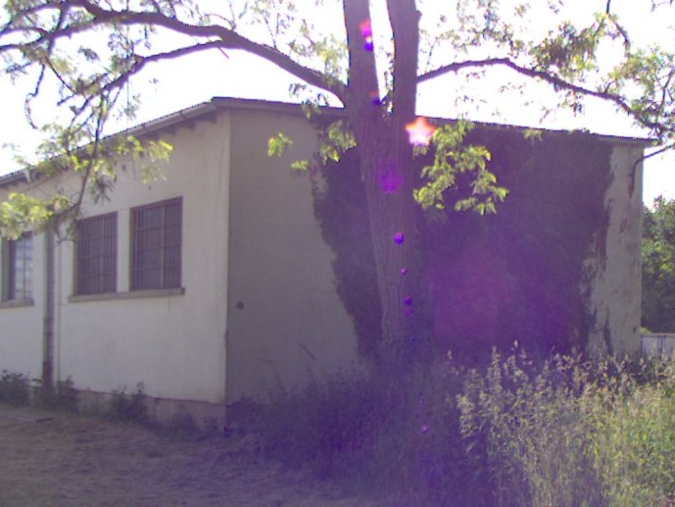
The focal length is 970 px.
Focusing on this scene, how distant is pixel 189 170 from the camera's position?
14.7m

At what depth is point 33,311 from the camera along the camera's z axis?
1930cm

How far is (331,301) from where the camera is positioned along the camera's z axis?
14.8m

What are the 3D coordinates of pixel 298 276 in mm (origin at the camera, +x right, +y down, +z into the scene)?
(-558, 328, 14444)

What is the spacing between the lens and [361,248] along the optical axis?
15.1m

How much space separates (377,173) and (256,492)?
13.9 feet

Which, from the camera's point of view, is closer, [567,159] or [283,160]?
[283,160]

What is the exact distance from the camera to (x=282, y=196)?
1433 cm

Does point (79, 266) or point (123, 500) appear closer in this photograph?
point (123, 500)

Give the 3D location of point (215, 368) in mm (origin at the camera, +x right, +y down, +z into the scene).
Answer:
(-1708, 1569, 13800)

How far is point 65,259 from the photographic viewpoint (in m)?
18.2

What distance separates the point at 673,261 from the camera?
67.1 metres

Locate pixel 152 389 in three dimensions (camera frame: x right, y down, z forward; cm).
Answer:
(-285, 204, 1523)

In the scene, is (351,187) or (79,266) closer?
(351,187)

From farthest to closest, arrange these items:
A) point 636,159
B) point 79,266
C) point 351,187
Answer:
point 636,159 → point 79,266 → point 351,187

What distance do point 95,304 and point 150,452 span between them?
5684 mm

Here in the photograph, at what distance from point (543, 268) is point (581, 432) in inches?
362

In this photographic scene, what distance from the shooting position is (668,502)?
22.0 feet

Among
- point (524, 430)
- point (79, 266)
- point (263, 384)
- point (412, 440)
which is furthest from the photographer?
point (79, 266)

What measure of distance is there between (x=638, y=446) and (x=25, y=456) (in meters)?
7.10

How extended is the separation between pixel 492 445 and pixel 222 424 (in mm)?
6073

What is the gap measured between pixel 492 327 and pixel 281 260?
14.6 ft

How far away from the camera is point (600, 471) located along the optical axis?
7.66 m
